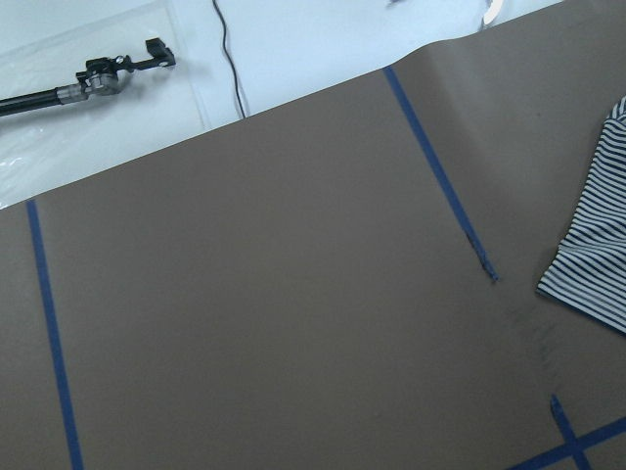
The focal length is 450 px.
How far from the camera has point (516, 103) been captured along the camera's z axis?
0.47 m

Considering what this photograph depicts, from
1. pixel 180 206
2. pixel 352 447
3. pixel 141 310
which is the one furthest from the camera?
pixel 180 206

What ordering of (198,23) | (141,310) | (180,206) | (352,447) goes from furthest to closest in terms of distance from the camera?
(198,23), (180,206), (141,310), (352,447)

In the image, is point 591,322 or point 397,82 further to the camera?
point 397,82

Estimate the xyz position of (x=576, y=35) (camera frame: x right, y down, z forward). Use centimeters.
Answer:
(28.5, -21.8, 49.0)

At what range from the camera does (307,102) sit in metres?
0.49

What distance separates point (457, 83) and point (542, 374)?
300 mm

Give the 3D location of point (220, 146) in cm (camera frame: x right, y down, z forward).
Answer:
(-9.9, -9.7, 48.5)

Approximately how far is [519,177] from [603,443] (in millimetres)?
246

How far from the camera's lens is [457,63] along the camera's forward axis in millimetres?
490

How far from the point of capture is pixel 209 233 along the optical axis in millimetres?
459

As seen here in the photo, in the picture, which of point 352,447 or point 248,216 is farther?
point 248,216

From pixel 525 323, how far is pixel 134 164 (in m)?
0.42

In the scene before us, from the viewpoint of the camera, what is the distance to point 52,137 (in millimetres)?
615

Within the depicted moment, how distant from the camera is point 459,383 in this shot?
15.86 inches

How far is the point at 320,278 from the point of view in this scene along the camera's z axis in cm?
43.8

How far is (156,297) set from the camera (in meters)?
0.45

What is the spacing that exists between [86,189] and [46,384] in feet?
0.65

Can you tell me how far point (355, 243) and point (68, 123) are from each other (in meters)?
0.44

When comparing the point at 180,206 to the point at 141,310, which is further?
the point at 180,206

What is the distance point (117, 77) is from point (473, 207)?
1.556ft

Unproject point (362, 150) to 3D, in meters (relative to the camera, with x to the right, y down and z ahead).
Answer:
(0.051, -0.090, 0.471)

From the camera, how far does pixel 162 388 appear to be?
0.42 metres
